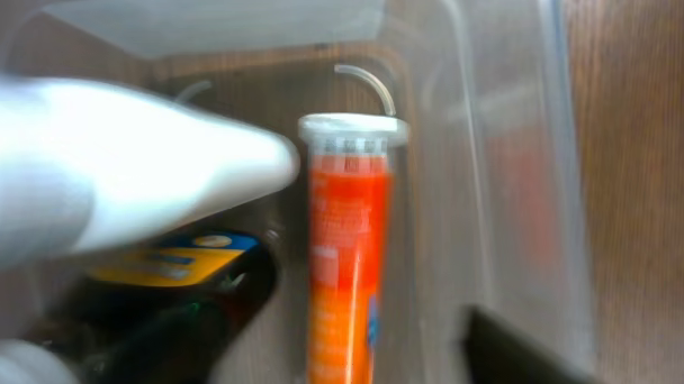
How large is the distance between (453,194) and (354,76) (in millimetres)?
67

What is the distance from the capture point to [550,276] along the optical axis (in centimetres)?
16.4

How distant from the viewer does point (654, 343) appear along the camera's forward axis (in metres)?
0.166

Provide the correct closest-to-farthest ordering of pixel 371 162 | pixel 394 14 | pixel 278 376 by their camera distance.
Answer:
pixel 371 162 < pixel 394 14 < pixel 278 376

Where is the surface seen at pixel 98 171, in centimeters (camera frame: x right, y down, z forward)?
(-5.1, -0.4, 7.7)

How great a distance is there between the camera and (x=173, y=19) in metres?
0.158

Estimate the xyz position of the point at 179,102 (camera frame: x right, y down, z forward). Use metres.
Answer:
(-0.072, -0.040, 0.162)

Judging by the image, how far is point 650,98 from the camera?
152 mm

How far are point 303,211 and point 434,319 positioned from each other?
0.079 meters

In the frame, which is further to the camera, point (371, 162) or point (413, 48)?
point (413, 48)

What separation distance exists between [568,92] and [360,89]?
0.088 metres

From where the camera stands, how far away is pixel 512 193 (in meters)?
0.160

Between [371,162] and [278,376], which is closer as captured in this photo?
[371,162]

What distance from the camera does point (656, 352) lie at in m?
0.166

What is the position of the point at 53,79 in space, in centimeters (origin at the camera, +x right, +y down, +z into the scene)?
(-13.0, -5.1, 16.3)

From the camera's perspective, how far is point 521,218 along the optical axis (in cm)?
16.1

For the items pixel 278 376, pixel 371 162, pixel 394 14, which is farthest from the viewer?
pixel 278 376

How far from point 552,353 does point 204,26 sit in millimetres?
168

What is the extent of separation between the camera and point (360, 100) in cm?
15.8

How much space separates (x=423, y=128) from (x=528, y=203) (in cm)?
5.7

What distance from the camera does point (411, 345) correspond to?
0.564 feet

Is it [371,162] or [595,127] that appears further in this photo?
[595,127]

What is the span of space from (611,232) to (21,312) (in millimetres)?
284
